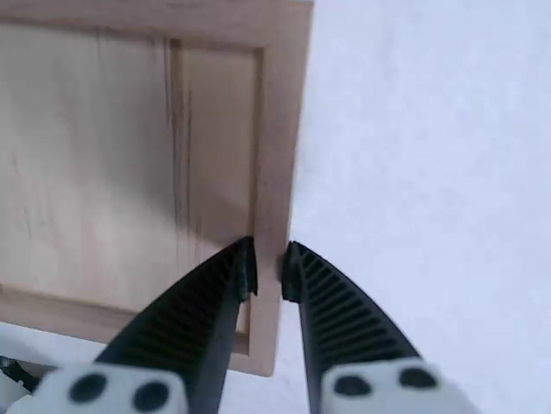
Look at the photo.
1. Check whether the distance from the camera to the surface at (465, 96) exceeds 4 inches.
yes
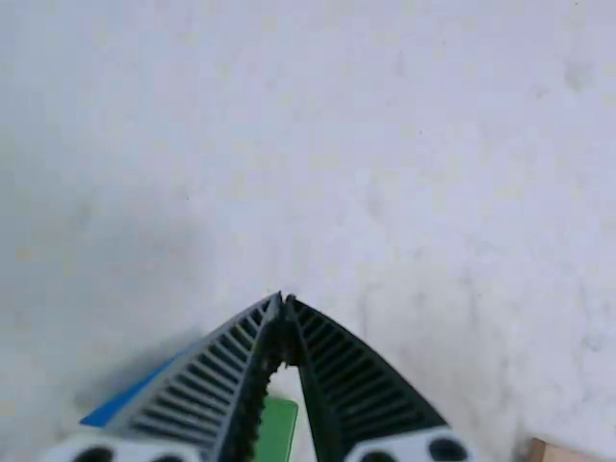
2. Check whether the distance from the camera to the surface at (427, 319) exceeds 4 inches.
yes
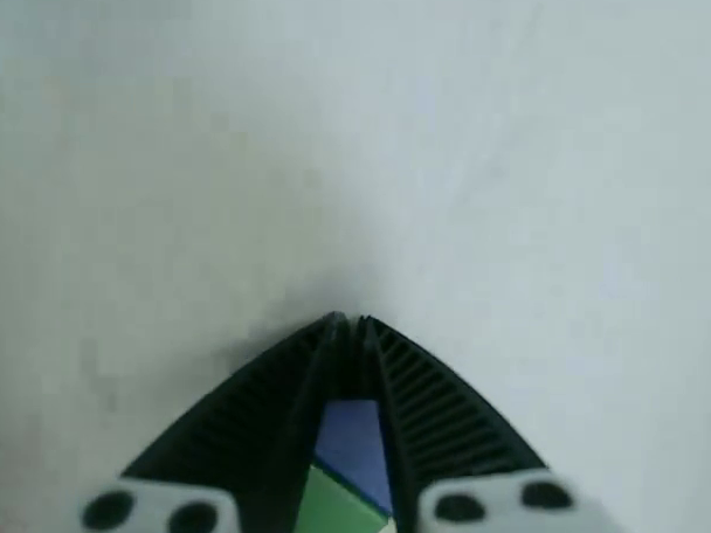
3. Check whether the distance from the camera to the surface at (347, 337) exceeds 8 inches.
no
